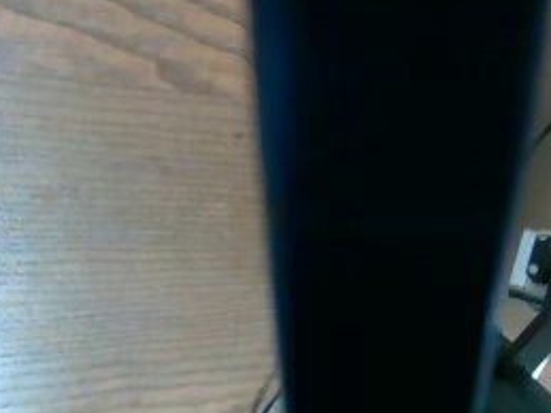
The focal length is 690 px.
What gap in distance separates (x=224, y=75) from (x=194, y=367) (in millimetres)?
162

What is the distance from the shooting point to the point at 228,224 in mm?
352

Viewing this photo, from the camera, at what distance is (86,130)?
0.953 ft

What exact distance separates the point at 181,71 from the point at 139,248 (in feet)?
0.277

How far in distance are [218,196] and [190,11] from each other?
0.297 ft

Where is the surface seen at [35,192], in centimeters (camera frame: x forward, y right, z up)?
(29.0, -9.4, 0.6)

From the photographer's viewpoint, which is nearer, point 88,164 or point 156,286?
point 88,164

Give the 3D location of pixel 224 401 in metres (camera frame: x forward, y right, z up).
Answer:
(0.408, -0.028, -0.112)

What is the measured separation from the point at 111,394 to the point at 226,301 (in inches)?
2.84

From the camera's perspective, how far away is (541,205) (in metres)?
0.517

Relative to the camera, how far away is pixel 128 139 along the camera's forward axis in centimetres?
30.2

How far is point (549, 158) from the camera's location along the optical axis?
49.7 centimetres

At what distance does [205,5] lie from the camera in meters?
0.294

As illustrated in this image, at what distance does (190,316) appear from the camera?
1.196ft

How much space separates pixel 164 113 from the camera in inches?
12.05

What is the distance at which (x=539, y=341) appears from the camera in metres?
0.352

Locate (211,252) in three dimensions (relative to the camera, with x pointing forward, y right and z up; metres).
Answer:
(0.354, -0.031, -0.023)

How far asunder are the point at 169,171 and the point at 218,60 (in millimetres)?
54

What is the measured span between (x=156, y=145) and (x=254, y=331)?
13.5cm
